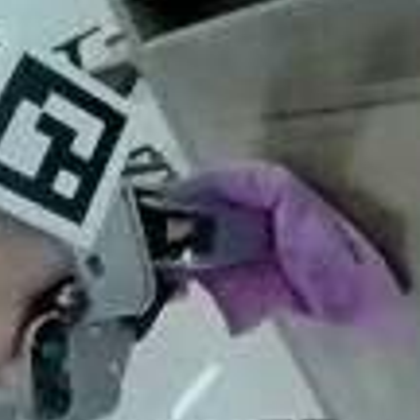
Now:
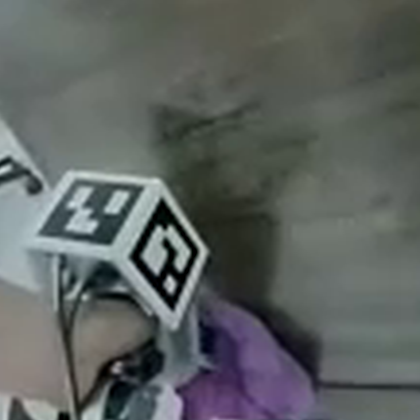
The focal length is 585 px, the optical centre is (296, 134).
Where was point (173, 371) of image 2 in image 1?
out of view
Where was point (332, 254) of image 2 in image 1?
out of view
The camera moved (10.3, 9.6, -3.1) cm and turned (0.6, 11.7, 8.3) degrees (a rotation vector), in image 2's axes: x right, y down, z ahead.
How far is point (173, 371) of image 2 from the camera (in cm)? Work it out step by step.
Match in image 1: out of view, so can't triangulate
Depth ~ 34.0 cm
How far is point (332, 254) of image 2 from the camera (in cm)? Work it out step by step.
Match in image 1: out of view, so can't triangulate
Depth ~ 37.6 cm
